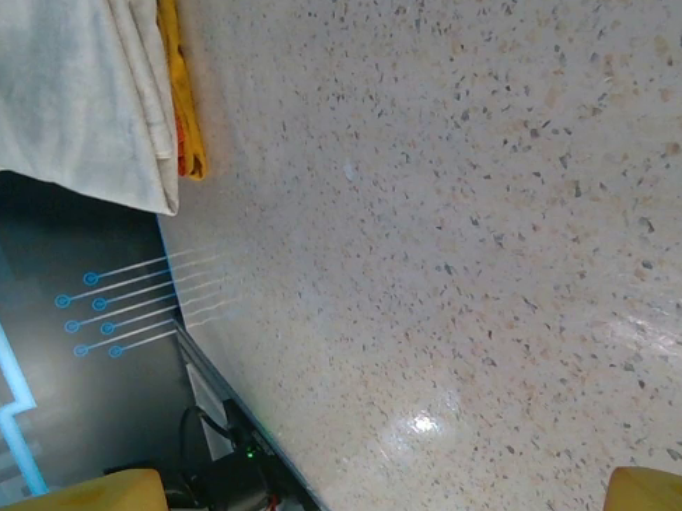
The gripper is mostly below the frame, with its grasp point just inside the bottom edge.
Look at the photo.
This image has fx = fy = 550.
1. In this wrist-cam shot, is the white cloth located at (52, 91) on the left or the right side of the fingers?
My answer: left.
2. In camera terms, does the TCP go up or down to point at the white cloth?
Should be up.
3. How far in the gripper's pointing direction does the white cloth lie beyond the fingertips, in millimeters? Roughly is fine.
I'd say 334 millimetres.
